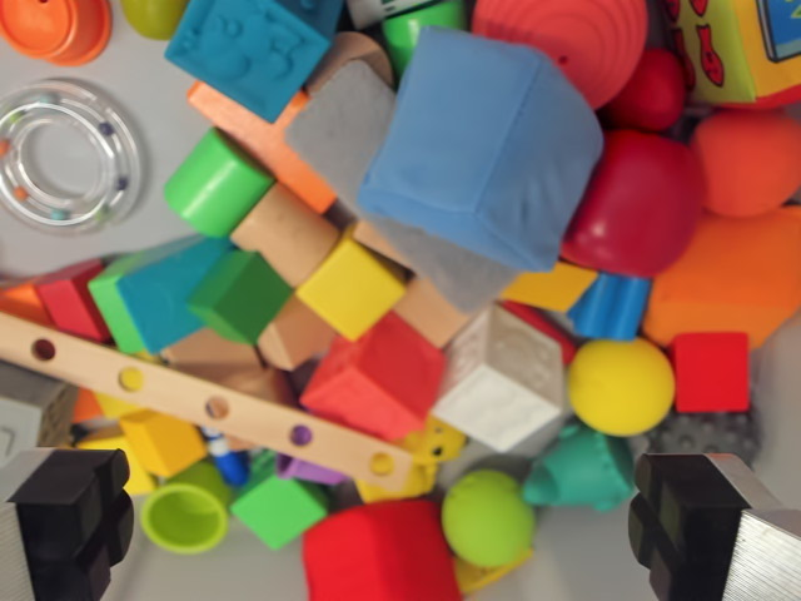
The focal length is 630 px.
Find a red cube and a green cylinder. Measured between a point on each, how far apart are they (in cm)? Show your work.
Red cube: at (374, 377), depth ≈ 34.4 cm
Green cylinder: at (215, 183), depth ≈ 32.6 cm
Difference across the image ≈ 13.0 cm
Depth difference = 34.4 - 32.6 = 1.8 cm
Distance = sqrt(difference across the image^2 + depth difference^2) = sqrt(13.0^2 + 1.8^2) = 13.1 cm
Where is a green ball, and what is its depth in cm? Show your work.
Position in the image: (487, 515)
Edges: (448, 541), (522, 501)
Span in the image = sqrt((522 - 448)^2 + (541 - 501)^2) = 84 px
Physical span ≈ 5.5 cm
Depth = focal length * physical span / span in the image = 630 * 5.5 / 84 = 41.2 cm
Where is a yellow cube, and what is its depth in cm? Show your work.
Position in the image: (352, 284)
Edges: (324, 321), (378, 258)
Span in the image = sqrt((378 - 324)^2 + (321 - 258)^2) = 83 px
Physical span ≈ 4.7 cm
Depth = focal length * physical span / span in the image = 630 * 4.7 / 83 = 35.7 cm
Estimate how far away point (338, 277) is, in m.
0.345
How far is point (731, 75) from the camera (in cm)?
29.0
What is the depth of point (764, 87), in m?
0.282
